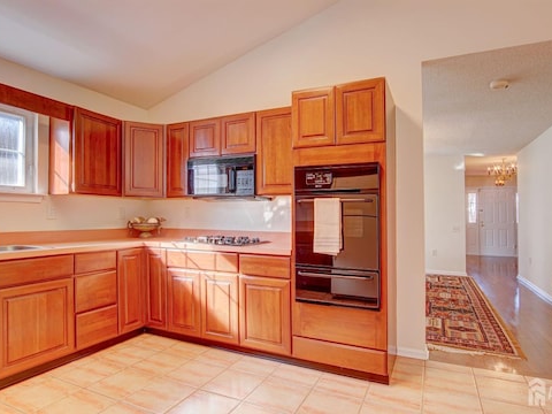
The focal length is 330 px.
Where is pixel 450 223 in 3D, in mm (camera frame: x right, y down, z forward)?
(3527, 339, 6563)

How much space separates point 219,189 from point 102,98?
166 centimetres

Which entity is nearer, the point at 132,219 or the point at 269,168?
the point at 269,168

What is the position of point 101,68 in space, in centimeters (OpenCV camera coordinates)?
(-164, -131, 314)

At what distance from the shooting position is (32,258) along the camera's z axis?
240 cm

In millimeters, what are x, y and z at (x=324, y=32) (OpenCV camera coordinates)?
(460, -1626, 3057)

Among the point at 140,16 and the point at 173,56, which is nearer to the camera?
the point at 140,16

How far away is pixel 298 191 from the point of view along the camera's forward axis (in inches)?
100

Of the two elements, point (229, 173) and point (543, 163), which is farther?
point (543, 163)

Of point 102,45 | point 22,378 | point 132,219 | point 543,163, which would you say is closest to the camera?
point 22,378

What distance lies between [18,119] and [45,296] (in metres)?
1.64

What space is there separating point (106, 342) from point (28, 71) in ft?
8.10

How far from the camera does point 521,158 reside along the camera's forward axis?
20.0 ft

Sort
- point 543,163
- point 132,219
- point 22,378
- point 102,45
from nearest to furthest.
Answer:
1. point 22,378
2. point 102,45
3. point 132,219
4. point 543,163

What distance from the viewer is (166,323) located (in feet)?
10.2

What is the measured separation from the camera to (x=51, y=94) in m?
3.08

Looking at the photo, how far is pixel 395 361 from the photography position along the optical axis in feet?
8.53

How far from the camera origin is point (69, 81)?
3.21 metres

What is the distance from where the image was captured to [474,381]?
2.32 m

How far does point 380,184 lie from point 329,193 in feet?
1.21

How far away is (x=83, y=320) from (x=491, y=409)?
9.84 feet

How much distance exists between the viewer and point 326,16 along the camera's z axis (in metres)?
3.05

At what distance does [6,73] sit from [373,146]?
3.06 metres
